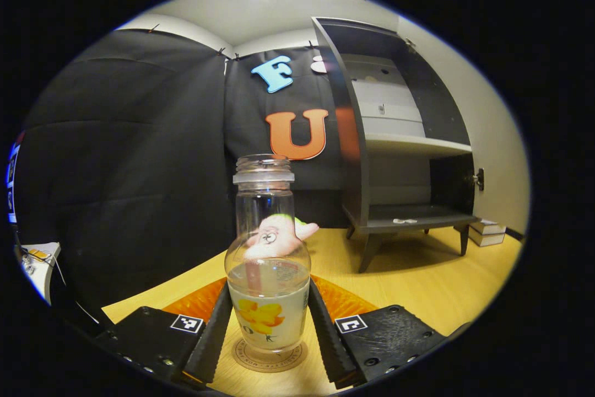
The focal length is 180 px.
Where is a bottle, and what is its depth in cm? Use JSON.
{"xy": [268, 259], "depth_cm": 9.9}
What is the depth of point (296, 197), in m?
0.769
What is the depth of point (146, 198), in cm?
56.7
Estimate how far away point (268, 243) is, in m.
0.103
